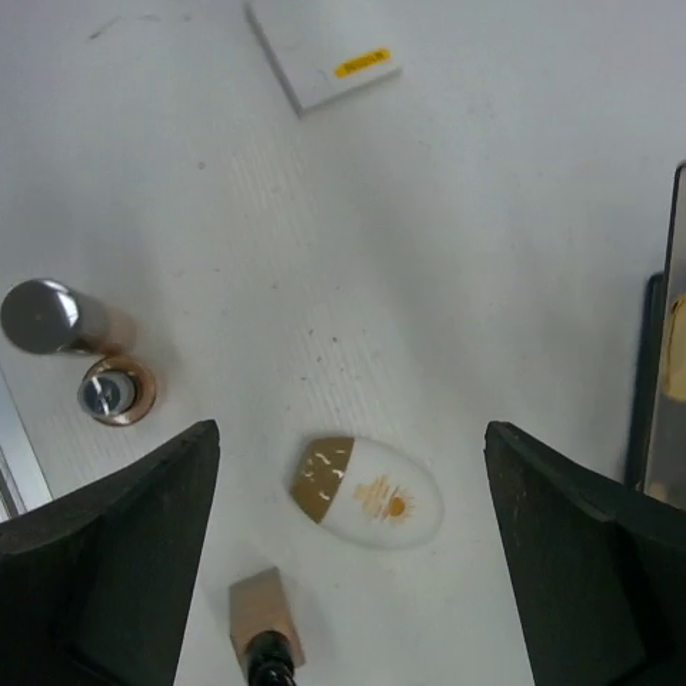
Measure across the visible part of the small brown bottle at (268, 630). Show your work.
Real size ≈ 3.2 cm
Edges: (232, 640), (294, 623)
Size in the image = √((294 - 232)² + (640 - 623)²) = 64 px
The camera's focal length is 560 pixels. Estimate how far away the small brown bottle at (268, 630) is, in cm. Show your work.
Depth = focal length · real size / size in the image = 560 · 3.2 / 64 = 28.0 cm
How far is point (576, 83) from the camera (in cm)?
40.3
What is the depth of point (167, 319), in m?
0.34
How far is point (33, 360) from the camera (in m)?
0.32
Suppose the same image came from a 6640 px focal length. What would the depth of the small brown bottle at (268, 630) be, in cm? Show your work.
Depth = focal length · real size / size in the image = 6640 · 3.2 / 64 = 332.0 cm
